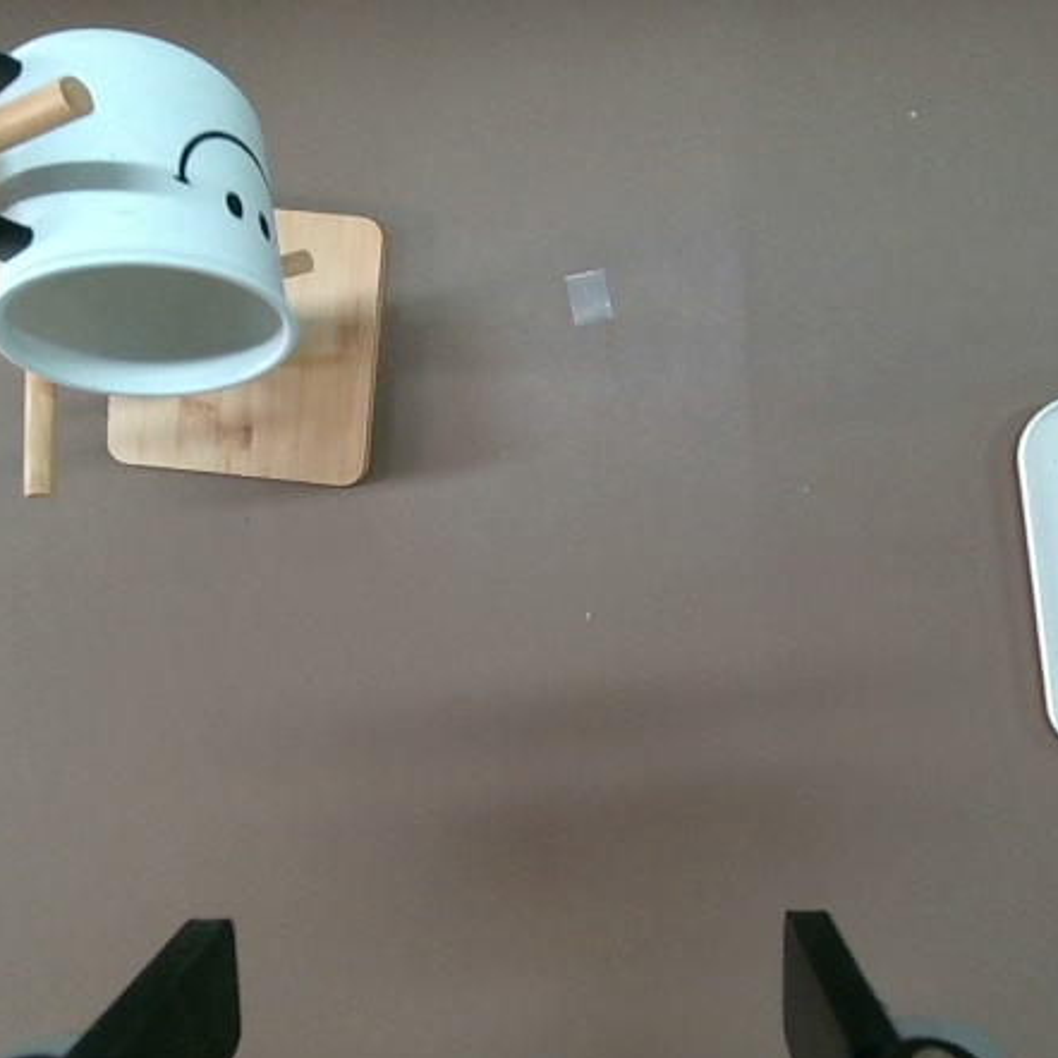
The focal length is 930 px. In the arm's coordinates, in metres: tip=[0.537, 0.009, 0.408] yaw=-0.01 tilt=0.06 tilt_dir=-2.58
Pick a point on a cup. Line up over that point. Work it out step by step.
Cup: pixel (128, 240)
Going straight down, the gripper lands at: (592, 604)
Gap right in the picture ≈ -0.115 m
Gap up in the picture ≈ 0.148 m
Picture right, in the arm's axes = (cos(yaw), sin(yaw)) = (cos(-0.01), sin(-0.01)) = (1.000, -0.010)
Picture up, in the arm's axes = (-sin(yaw), cos(yaw)) = (0.010, 1.000)
Move = gap right · picture right + gap up · picture up = -0.115 · (1.000, -0.010) + 0.148 · (0.010, 1.000) = (-0.114, 0.149) m
Target = tip + move = (0.537, 0.009) + (-0.114, 0.149) = (0.423, 0.158) m
Length of the move = √((-0.114)² + 0.149²) = 0.188 m
Already lined up (within 0.02 m)? 0.188 ≥ 0.02, so no
